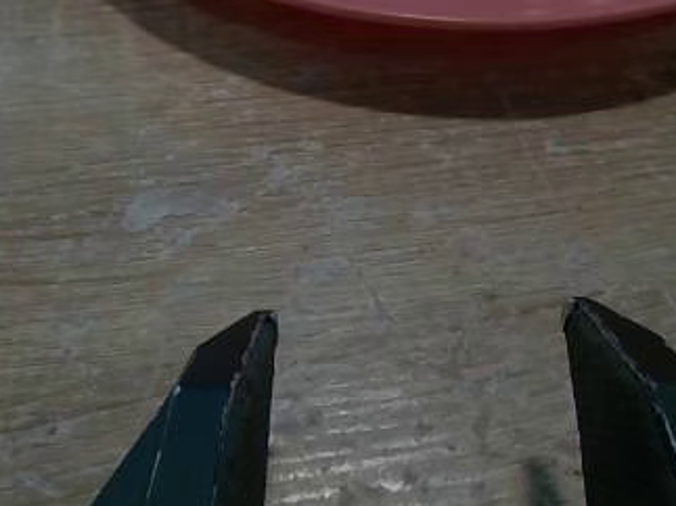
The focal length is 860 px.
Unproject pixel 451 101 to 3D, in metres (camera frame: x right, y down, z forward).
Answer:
(0.023, -0.031, 0.171)

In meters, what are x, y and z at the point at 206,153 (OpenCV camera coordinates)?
(-0.025, -0.019, 0.160)

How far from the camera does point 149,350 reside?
13.4cm

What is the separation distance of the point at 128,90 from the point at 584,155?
91 mm

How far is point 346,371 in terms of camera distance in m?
0.13

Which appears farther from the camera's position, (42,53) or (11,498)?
(42,53)

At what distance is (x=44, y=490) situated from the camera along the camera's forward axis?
0.389 feet

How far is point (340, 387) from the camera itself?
131 mm

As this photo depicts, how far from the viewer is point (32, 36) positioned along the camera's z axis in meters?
0.18

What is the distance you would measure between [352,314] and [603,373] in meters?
0.05

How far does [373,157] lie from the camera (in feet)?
0.53

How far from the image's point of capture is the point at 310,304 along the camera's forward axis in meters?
0.14

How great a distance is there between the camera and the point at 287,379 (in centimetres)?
13.3

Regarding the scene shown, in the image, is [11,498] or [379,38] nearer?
[11,498]

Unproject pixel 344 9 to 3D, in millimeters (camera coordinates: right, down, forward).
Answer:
(1, -44, 153)

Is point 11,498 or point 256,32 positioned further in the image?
point 256,32

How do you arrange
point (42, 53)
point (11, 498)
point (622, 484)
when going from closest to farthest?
point (622, 484), point (11, 498), point (42, 53)

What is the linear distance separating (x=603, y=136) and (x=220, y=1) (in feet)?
0.29

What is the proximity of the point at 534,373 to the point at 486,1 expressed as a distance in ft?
0.24

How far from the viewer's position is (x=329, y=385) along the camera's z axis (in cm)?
13.2

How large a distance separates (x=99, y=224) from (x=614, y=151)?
9.8cm

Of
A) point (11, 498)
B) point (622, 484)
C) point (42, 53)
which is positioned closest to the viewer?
point (622, 484)

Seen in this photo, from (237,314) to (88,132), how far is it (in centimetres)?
5.1
